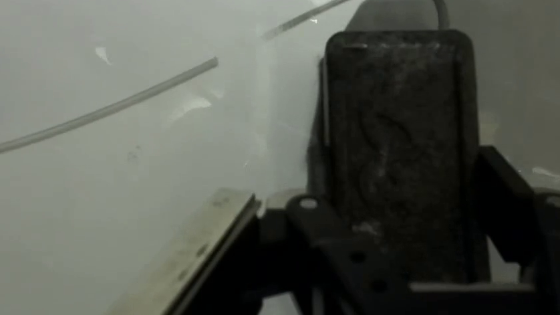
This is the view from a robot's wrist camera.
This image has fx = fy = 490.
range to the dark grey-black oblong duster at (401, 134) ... 0.159 metres
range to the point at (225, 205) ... 0.120 metres
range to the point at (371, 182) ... 0.159 metres
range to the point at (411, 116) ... 0.159 metres
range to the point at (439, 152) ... 0.158 metres
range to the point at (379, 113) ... 0.160 metres
